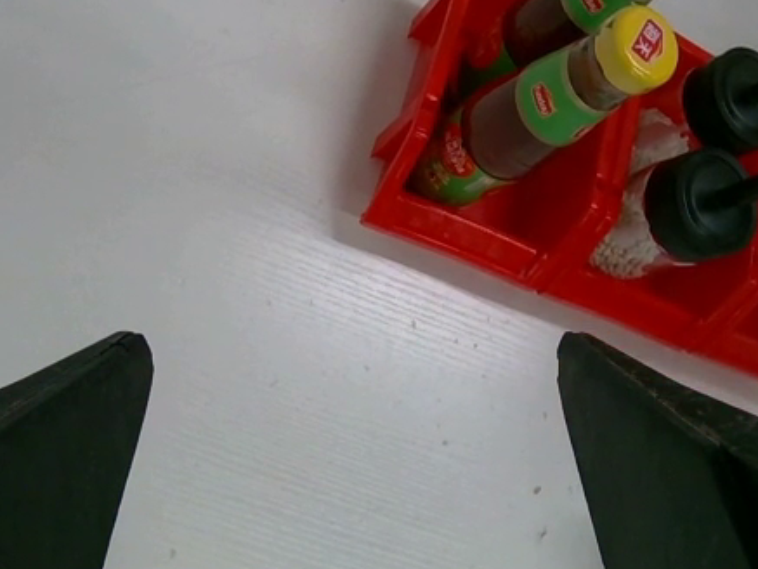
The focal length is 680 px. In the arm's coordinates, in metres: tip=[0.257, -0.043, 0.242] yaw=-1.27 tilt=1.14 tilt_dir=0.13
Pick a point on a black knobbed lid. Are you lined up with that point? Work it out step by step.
Black knobbed lid: pixel (699, 193)
Going straight down, the gripper lands at: (214, 390)
Offset right in the image ~ 0.241 m
Offset up in the image ~ 0.103 m
Image right, in the arm's axes = (cos(yaw), sin(yaw)) = (cos(-1.27), sin(-1.27)) = (0.296, -0.955)
Image up, in the arm's axes = (-sin(yaw), cos(yaw)) = (0.955, 0.296)
Move = offset right * image right + offset up * image up = 0.241 * (0.296, -0.955) + 0.103 * (0.955, 0.296) = (0.170, -0.200) m
Goal = tip + move = (0.257, -0.043) + (0.170, -0.200) = (0.427, -0.243) m
Length of the move = sqrt(0.170**2 + (-0.200)**2) = 0.262 m
Lined up (within 0.02 m)? 0.262 >= 0.02, so no
